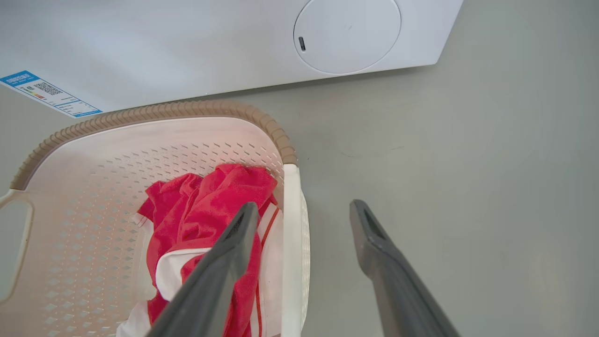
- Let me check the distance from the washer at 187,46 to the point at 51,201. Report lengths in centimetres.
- Estimated: 23.2 cm.
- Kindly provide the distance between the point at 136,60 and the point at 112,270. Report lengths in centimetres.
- Close to 26.8 cm.
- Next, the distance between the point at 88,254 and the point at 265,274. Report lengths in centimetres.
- Approximately 23.3 cm.
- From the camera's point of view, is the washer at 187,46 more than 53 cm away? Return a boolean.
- False
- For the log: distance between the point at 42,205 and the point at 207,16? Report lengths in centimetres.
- Somewhere around 27.1 cm.
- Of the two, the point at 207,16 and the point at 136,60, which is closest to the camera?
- Should be the point at 207,16.
